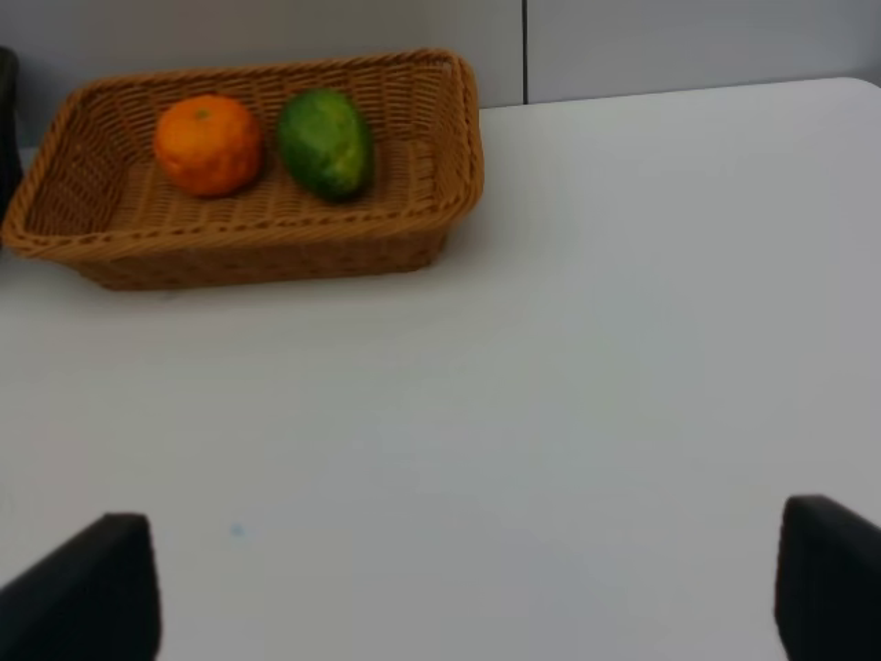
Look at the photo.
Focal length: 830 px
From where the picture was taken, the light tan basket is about 19 in away.
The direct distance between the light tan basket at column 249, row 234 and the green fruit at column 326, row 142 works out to 5 in.
